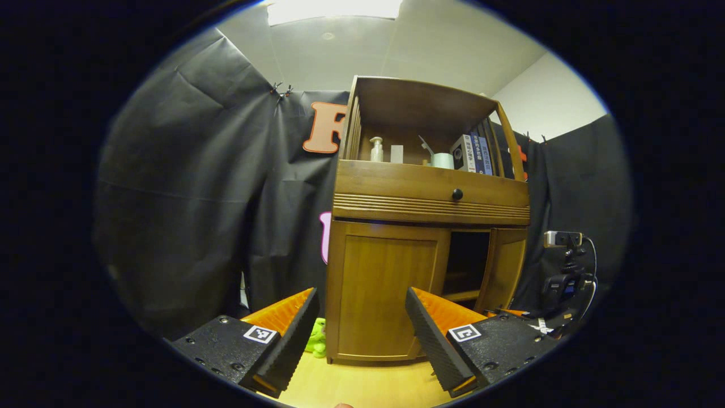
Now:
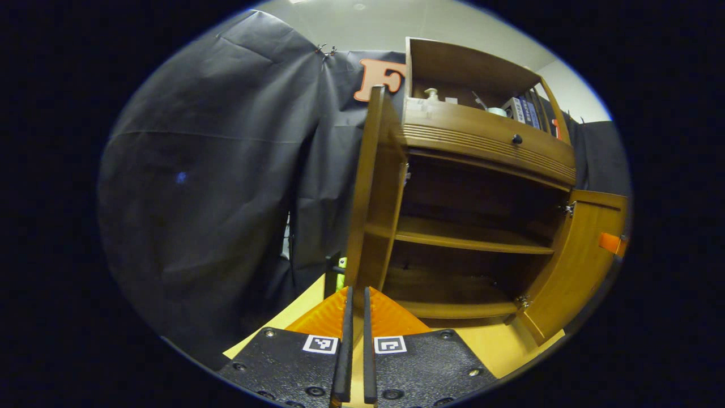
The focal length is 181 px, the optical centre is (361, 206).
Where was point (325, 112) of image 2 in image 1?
[274, 165]
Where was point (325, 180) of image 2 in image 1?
[274, 238]
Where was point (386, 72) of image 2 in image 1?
[336, 117]
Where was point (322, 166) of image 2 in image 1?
[270, 223]
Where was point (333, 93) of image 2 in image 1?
[283, 142]
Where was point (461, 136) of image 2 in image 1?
[394, 201]
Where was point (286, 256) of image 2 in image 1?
[245, 305]
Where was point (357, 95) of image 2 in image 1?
[306, 145]
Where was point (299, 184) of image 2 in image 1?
[249, 241]
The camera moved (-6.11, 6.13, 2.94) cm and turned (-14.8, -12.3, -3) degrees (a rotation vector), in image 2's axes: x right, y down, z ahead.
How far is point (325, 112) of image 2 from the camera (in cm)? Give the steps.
In image 1: (274, 165)
Lens distortion: too large to triangulate
Depth: about 67.7 cm
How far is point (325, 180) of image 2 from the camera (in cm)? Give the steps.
In image 1: (274, 238)
Lens distortion: too large to triangulate
Depth: about 71.4 cm
